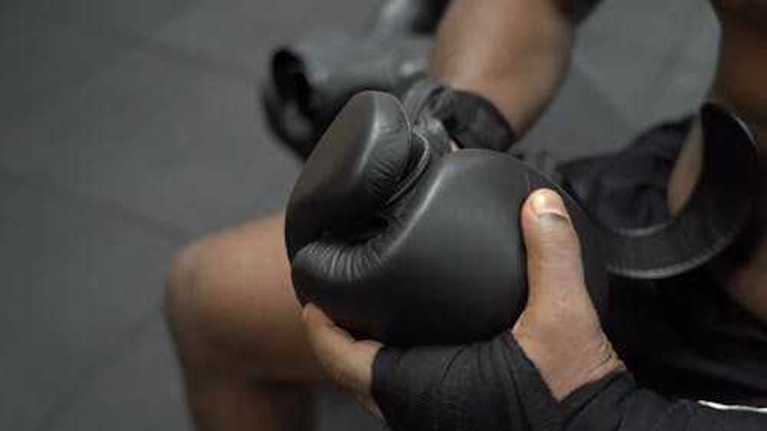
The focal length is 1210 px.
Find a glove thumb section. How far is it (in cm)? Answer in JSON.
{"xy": [350, 171], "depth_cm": 63.1}
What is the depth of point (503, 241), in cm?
63.5
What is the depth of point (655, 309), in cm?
82.5
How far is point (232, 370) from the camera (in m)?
0.912
